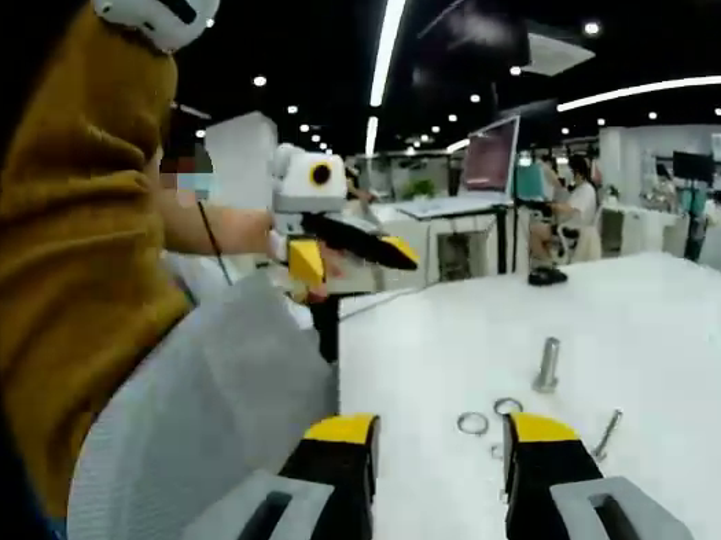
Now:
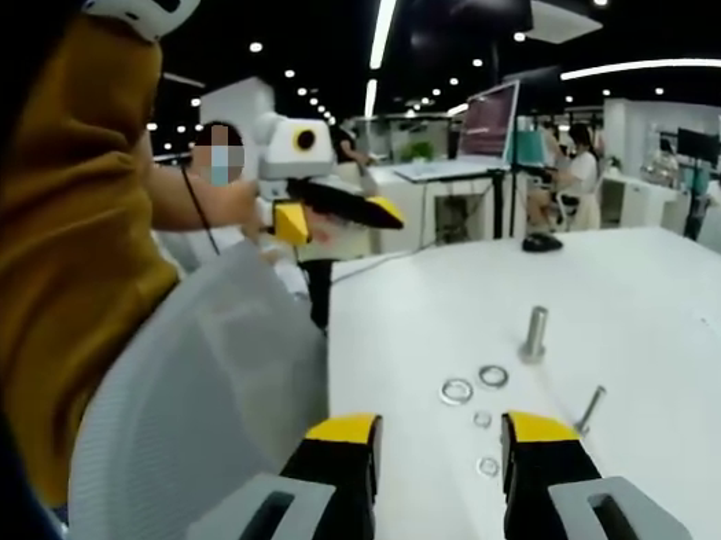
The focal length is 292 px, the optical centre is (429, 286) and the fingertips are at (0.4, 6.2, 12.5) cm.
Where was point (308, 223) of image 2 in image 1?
[322, 260]
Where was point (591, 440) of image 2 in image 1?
[607, 463]
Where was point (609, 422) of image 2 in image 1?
[626, 445]
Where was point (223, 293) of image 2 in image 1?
[234, 326]
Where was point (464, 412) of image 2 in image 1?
[480, 444]
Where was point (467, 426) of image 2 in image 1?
[483, 457]
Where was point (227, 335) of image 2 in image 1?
[232, 371]
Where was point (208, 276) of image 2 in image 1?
[218, 308]
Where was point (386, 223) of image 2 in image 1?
[397, 260]
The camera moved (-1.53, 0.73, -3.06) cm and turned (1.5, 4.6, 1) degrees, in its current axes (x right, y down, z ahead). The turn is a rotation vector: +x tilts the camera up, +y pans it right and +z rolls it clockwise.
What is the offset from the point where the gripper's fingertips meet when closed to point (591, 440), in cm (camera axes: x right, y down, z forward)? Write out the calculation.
In image 1: (607, 463)
Lens distortion: too large to triangulate
Depth ≈ 21.1 cm
Right of the camera ≈ 14.9 cm
Down from the camera ≈ 14.1 cm
From the fingertips = (right, down, depth) − fingertips = (14.9, 14.1, 21.1) − (0.4, 6.2, 12.5) = (14.5, 7.9, 8.6) cm
If I closed now, would that point be between the fingertips? no
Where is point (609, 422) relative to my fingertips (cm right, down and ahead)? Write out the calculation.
In image 1: (626, 445)
Lens distortion: too large to triangulate
Depth ≈ 22.4 cm
Right of the camera ≈ 17.6 cm
Down from the camera ≈ 13.3 cm
From the fingertips = (right, down, depth) − fingertips = (17.6, 13.3, 22.4) − (0.4, 6.2, 12.5) = (17.2, 7.1, 9.9) cm
If I closed now, would that point be between the fingertips? no
